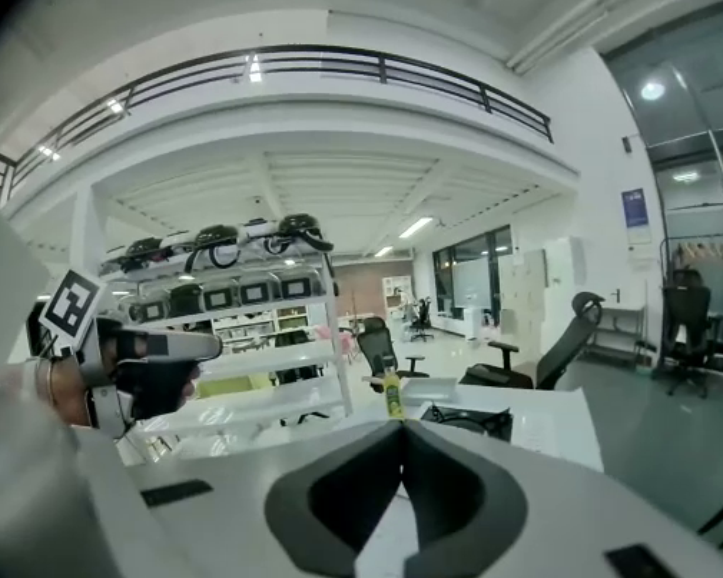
From this vantage point, how far off is the surface at (507, 283)? Report lengths in meters. -> Approximately 3.04 meters.
Say the depth of the surface at (523, 140). Report lengths in meters. -> Approximately 1.70 meters.
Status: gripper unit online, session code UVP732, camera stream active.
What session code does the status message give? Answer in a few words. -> UVP732
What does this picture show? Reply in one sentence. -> A wrist or hand-held gripper camera looks out over a bright indoor workspace with office chairs, white shelves holding equipment, and a railed balcony above.
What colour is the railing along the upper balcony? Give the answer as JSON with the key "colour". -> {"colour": "black"}
Estimate the extra distance from the camera to the surface at (550, 294) compared with the surface at (561, 414). Report lengths in meters. -> Approximately 1.88 meters.
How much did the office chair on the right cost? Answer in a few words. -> Can't tell from the photo.
Is the point located at (466, 417) nearer than 0.75 meters to the camera or not? -> Yes.
